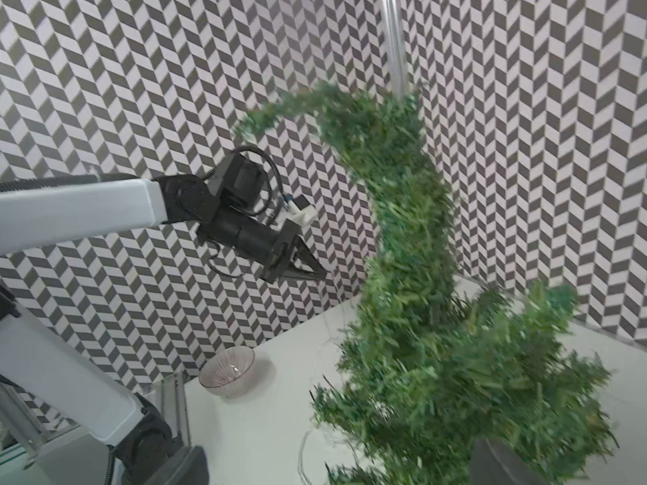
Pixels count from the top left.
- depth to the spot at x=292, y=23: 71.3 centimeters
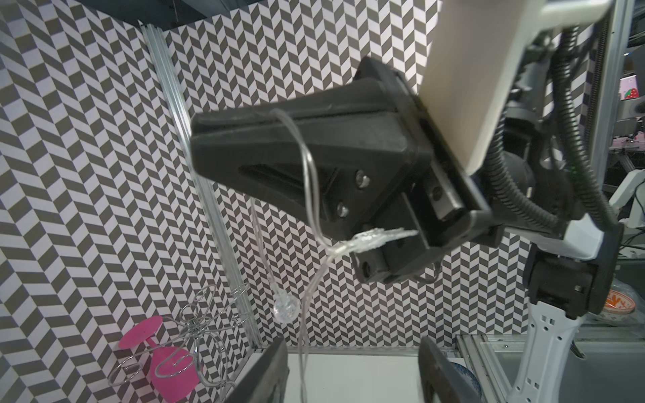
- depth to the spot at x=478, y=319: 66.2 centimeters
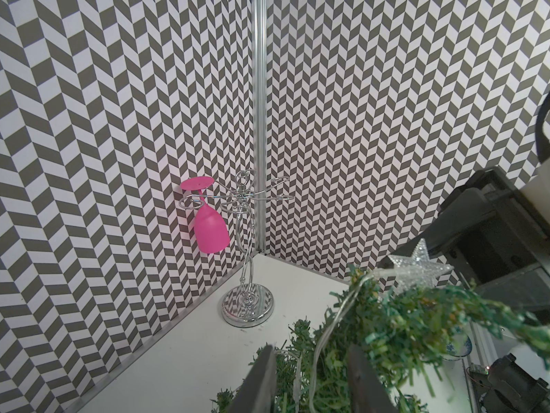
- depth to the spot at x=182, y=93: 53.3 centimeters
